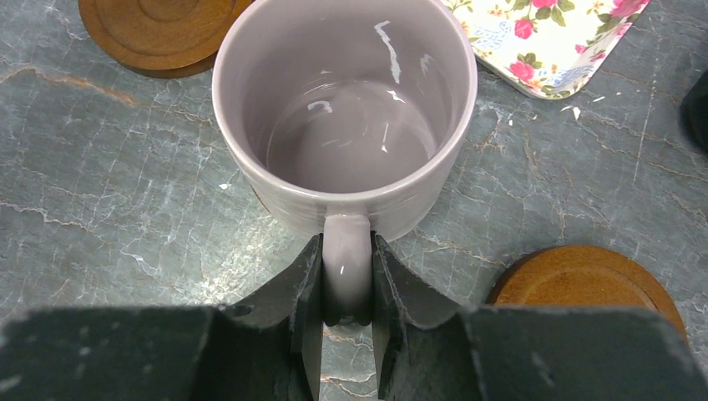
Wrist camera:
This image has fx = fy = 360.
my fingertips and the coaster located at x=576, y=275: how far apart? In m, please. No need to be exact. About 0.14 metres straight-line.
